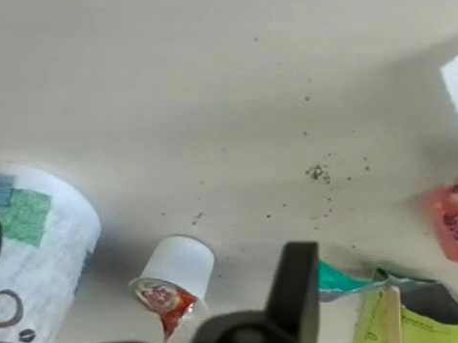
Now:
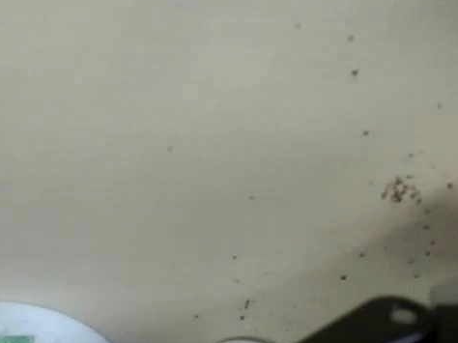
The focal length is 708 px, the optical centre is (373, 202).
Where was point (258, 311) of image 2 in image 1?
[206, 222]
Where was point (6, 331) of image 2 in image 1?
[34, 188]
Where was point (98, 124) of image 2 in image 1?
[141, 80]
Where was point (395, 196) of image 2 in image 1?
[314, 175]
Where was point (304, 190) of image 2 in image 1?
[258, 156]
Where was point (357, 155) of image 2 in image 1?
[296, 144]
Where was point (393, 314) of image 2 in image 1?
on the gripper
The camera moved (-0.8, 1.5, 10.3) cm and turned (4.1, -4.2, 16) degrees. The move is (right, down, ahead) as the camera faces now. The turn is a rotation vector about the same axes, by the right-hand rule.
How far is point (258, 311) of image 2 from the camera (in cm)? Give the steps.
Same point in image 1: (206, 222)
Lens distortion: small
Without the rotation = (206, 222) rotated by (-4.1, 4.2, -16) degrees = (277, 310)
Parallax in x = 277 − 258 = 19 px
Pixels from centre = 277 − 373 = -96 px
Depth = (focal length × move right − pixels from centre × move ahead) / parallax = (708 × (-0.8) − (-96) × 10.3) / 19 = (-566.4 − (-988.8)) / 19 = 422.4 / 19 = 22.2 cm
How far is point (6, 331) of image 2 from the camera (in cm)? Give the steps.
Same point in image 1: (34, 188)
Lens distortion: small
Without the rotation = (34, 188) rotated by (-4.1, 4.2, -16) degrees = (109, 322)
Parallax in x = 109 − 6 = 103 px
Pixels from centre = 109 − 373 = -264 px
Depth = (focal length × move right − pixels from centre × move ahead) / parallax = (708 × (-0.8) − (-264) × 10.3) / 103 = (-566.4 − (-2719.2)) / 103 = 2152.8 / 103 = 20.9 cm
